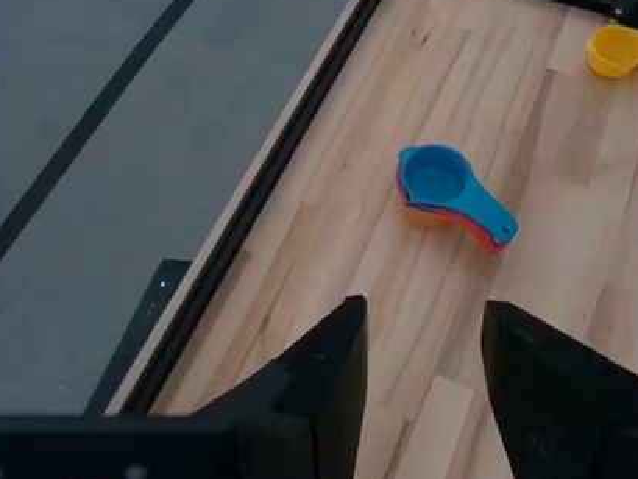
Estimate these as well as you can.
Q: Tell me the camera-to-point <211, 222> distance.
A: 1545mm
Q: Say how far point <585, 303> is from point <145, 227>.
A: 1328mm
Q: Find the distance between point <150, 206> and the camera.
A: 1593mm
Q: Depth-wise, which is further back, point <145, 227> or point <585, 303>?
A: point <145, 227>
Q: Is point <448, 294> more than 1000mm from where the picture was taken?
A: nope
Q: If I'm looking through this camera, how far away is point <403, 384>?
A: 502mm
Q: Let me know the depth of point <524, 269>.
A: 528mm
